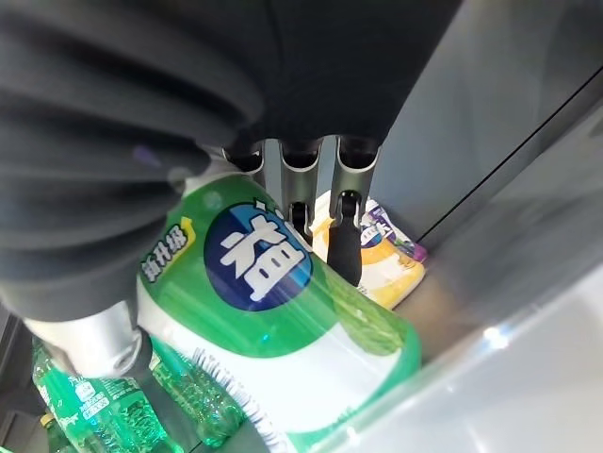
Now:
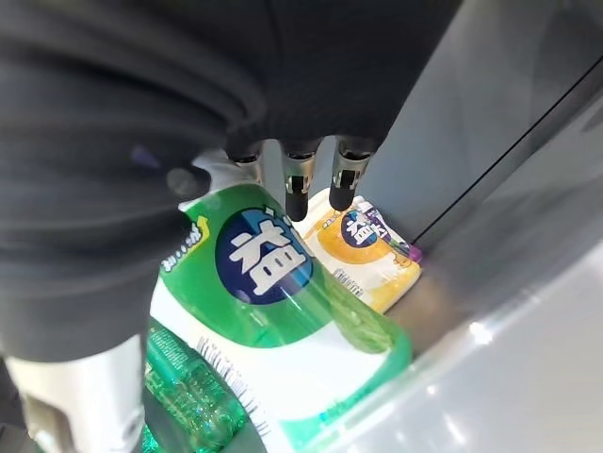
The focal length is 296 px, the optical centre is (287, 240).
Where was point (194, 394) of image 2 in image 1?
[201, 385]
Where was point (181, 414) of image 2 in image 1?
[188, 405]
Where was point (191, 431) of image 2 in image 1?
[198, 421]
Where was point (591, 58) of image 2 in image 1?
[602, 57]
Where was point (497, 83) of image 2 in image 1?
[507, 81]
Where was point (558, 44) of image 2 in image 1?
[569, 42]
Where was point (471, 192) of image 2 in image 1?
[478, 190]
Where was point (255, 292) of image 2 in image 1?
moved
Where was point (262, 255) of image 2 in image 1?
moved
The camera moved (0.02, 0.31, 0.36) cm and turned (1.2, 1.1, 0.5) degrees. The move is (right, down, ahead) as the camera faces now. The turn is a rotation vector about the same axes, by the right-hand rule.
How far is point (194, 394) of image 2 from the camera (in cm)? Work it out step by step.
Same point in image 1: (201, 385)
Lens distortion: small
With the camera's turn undone = (201, 385) rotated by (-1.2, -1.1, -0.5) degrees = (195, 394)
Disparity in x = 195 − 194 = 1 px, too small to triangulate
Estimated depth ≈ 29.0 cm
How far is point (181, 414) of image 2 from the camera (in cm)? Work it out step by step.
Same point in image 1: (188, 405)
Lens distortion: small
With the camera's turn undone = (188, 405) rotated by (-1.2, -1.1, -0.5) degrees = (182, 415)
Disparity in x = 182 − 181 = 1 px, too small to triangulate
Estimated depth ≈ 27.8 cm
